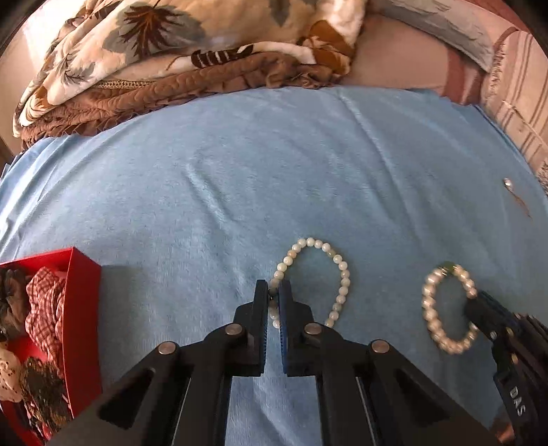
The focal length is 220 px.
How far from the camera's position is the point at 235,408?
89 millimetres

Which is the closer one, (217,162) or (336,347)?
(336,347)

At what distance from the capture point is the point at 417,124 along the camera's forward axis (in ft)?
0.742

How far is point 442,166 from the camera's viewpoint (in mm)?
183

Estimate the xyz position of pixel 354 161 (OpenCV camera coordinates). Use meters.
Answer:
(0.073, -0.057, 0.182)

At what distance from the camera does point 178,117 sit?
240 mm

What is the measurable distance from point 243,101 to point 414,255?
25.9 cm

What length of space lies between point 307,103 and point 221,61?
0.137 meters

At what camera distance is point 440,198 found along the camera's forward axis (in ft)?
0.526

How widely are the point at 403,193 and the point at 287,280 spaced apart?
5.10 inches

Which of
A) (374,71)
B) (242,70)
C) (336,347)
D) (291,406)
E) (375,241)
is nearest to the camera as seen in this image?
(336,347)

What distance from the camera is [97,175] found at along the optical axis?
7.52 inches

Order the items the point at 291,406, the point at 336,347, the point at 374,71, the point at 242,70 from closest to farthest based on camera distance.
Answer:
1. the point at 336,347
2. the point at 291,406
3. the point at 242,70
4. the point at 374,71

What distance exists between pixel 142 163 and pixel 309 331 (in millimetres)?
222

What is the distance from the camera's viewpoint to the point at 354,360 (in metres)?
0.061

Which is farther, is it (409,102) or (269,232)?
(409,102)

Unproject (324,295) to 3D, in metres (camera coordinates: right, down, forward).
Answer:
(0.031, 0.044, 0.125)

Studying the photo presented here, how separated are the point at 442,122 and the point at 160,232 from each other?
400 millimetres

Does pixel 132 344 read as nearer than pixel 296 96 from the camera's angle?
Yes

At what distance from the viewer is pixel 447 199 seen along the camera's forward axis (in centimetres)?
15.9

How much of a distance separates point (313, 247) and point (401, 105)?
285mm

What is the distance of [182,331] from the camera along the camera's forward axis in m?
0.114

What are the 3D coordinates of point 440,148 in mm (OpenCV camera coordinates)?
(209, -96, 200)
